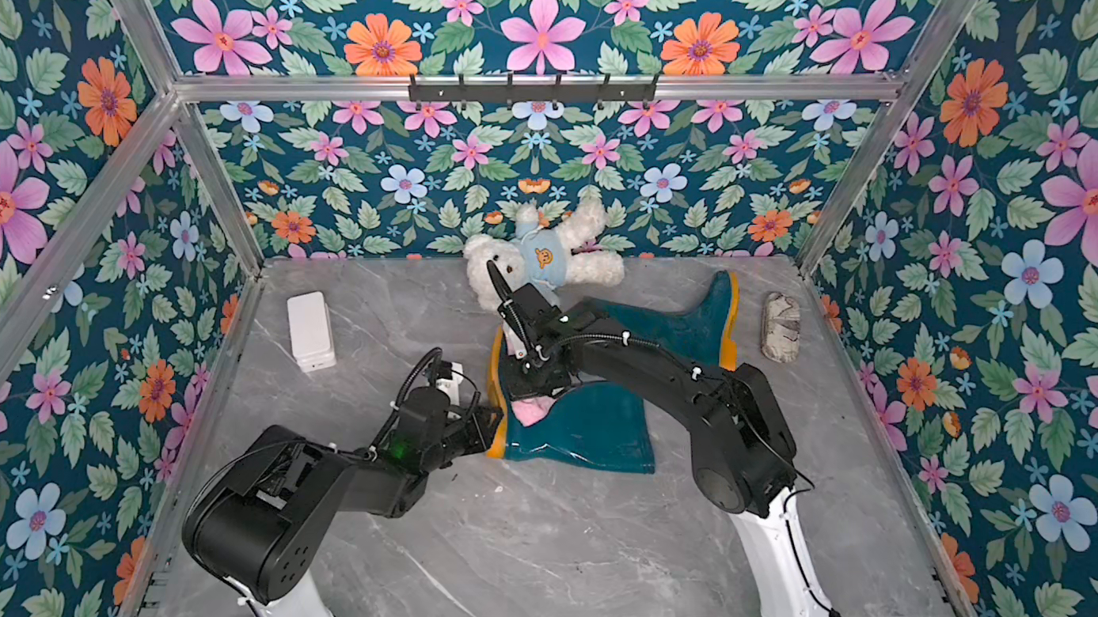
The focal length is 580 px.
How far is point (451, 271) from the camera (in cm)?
120.2
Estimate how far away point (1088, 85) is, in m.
0.674
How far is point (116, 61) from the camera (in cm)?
84.8
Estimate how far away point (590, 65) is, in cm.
93.7
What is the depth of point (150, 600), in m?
0.836
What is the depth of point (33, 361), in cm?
70.5
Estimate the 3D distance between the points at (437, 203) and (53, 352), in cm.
66.5
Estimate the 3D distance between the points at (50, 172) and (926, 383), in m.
1.307
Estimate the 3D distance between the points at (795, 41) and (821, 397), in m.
0.592
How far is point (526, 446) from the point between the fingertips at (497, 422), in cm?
6.4
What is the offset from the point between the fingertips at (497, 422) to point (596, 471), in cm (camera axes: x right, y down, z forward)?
16.0, 7.8, -0.6
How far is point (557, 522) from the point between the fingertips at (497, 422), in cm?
17.9
